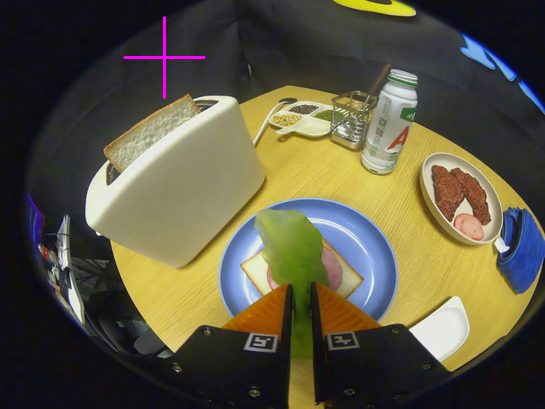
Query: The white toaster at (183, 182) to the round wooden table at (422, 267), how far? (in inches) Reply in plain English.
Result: About 12.0 in, straight-line.
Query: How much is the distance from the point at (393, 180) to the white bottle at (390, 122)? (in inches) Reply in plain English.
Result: It's about 4.6 in.
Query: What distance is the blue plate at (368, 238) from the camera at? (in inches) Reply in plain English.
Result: That's 7.5 in.
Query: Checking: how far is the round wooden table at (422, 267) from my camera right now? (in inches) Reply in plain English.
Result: Its depth is about 6.4 in.
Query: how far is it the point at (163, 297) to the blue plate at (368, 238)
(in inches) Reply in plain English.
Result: Approximately 12.6 in.
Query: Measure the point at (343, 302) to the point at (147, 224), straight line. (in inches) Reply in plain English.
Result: Straight line: 7.7 in.
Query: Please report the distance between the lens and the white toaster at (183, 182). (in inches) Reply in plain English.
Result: I'd estimate 6.7 in.
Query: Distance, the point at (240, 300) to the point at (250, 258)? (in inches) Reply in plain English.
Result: Estimated: 2.4 in.
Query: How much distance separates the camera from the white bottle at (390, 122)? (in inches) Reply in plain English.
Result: I'd estimate 7.0 in.
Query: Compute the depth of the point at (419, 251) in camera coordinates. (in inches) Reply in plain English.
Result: Maybe 6.9 in.
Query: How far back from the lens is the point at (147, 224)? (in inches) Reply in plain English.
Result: Its depth is about 6.2 in.
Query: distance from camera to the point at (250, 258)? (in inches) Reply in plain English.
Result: Around 7.8 in.
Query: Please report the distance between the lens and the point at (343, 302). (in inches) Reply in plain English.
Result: The camera is 3.8 in from the point at (343, 302).
